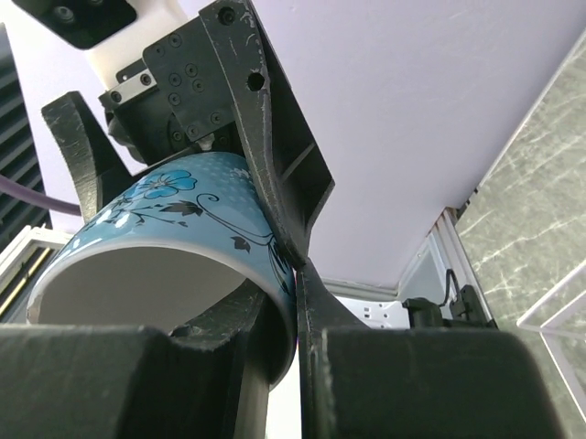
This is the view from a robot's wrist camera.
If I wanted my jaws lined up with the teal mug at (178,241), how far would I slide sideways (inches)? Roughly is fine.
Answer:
left: 1 inch
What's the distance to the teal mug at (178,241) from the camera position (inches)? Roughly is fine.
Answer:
4 inches
